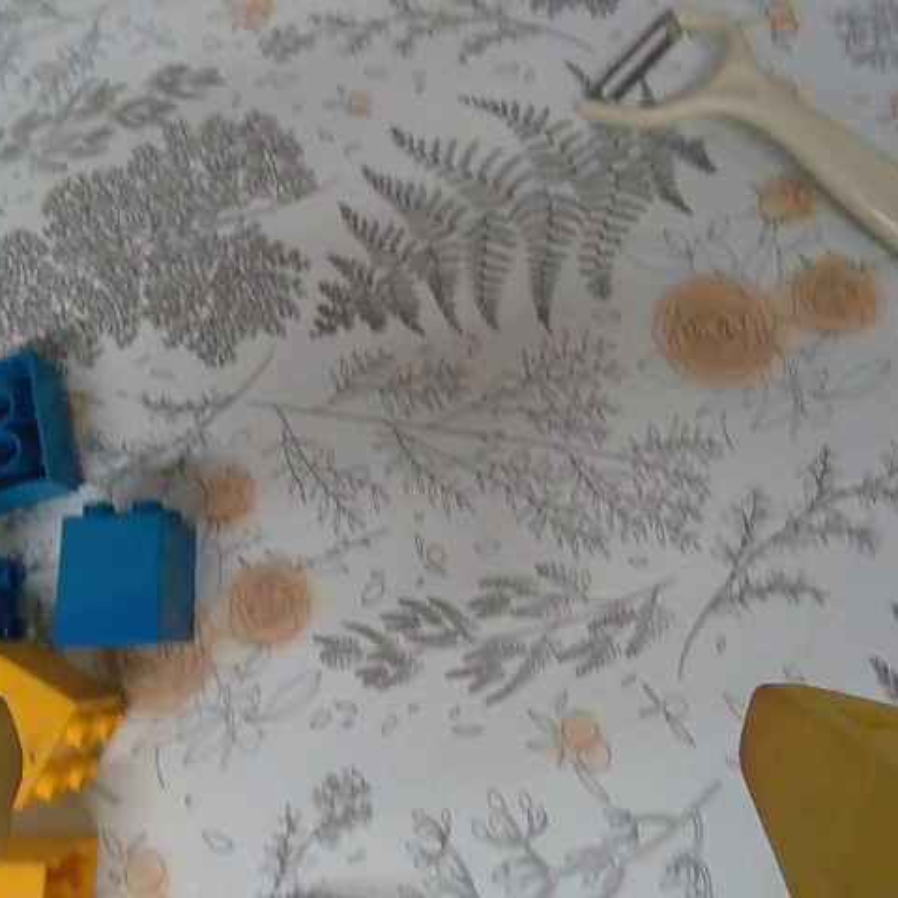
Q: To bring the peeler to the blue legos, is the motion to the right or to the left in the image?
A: left
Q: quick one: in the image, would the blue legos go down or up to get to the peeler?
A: up
